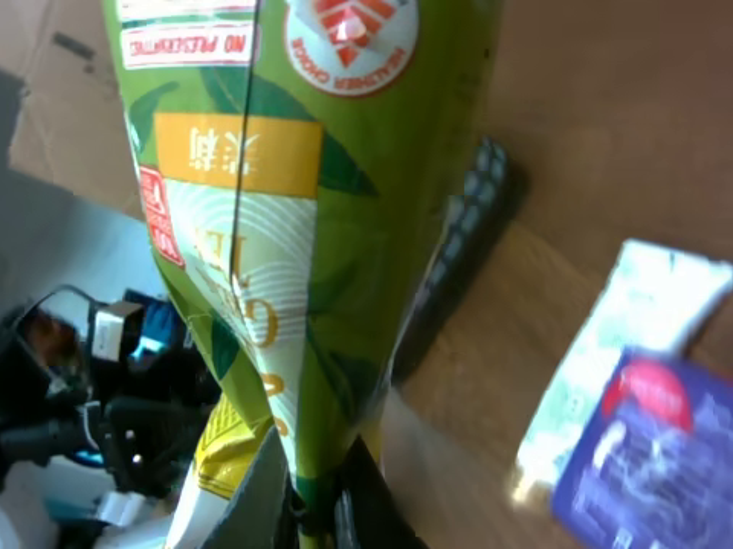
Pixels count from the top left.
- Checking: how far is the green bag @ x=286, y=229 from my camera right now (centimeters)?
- 6.4 centimeters
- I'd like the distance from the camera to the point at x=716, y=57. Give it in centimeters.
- 45.6 centimeters
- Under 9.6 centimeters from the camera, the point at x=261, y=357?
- Yes
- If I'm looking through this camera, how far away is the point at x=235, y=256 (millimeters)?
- 65 millimeters
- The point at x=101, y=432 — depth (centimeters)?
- 36.8 centimeters
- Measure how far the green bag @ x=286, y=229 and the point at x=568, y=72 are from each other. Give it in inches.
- 27.0 inches
